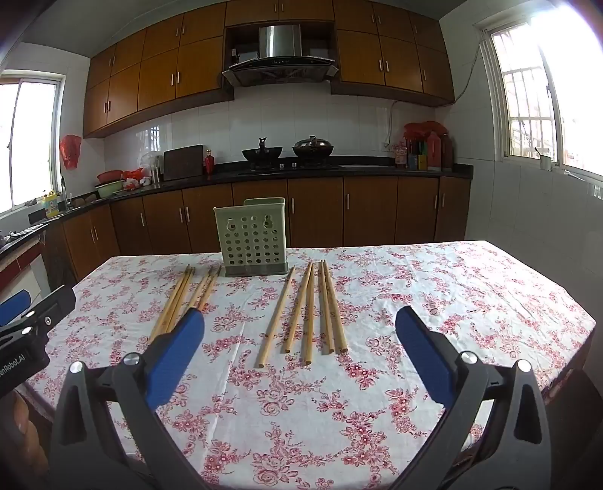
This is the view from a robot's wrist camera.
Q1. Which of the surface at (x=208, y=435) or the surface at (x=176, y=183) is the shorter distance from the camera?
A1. the surface at (x=208, y=435)

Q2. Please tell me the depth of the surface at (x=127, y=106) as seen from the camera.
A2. approx. 1.32m

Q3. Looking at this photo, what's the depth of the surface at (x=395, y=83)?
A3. approx. 1.41m

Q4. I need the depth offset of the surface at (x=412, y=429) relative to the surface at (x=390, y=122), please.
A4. approx. -1.71m

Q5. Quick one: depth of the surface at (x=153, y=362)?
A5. approx. 0.06m

